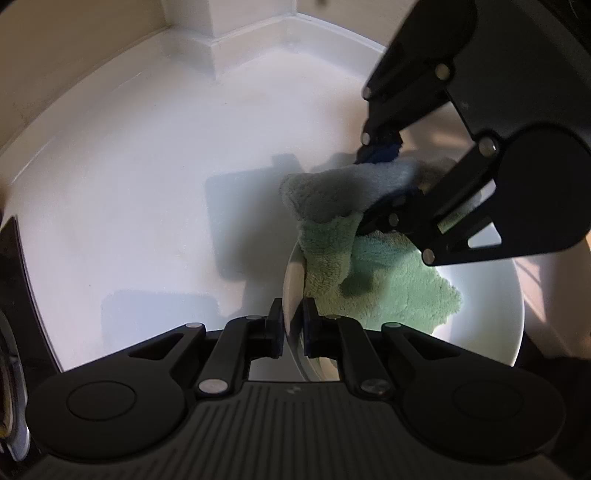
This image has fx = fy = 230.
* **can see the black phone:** No.
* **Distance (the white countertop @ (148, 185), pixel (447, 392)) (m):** 0.288
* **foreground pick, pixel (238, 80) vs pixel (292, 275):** pixel (292, 275)
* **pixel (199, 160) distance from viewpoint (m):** 0.229
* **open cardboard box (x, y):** Not in this picture.
